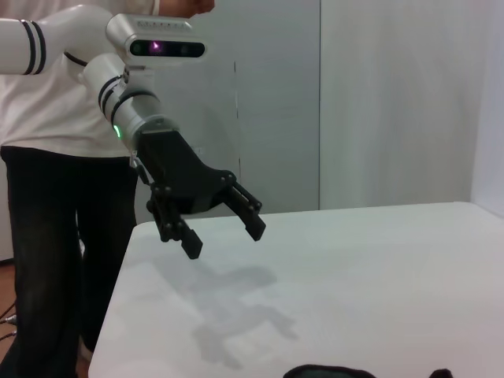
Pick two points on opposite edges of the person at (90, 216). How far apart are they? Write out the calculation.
Physical size ~ 32.9 cm
Edge pixels: (10, 216), (135, 216)
Apparent size = 135 - 10 = 125 px
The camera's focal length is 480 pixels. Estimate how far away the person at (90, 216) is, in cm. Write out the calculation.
Depth = focal length * physical size / apparent size = 480 * 32.9 / 125 = 126.3 cm
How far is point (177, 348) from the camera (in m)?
0.462
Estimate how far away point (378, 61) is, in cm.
144.0
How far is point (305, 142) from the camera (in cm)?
196.1
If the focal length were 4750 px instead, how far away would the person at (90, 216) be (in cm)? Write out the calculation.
Depth = focal length * physical size / apparent size = 4750 * 32.9 / 125 = 1250.2 cm
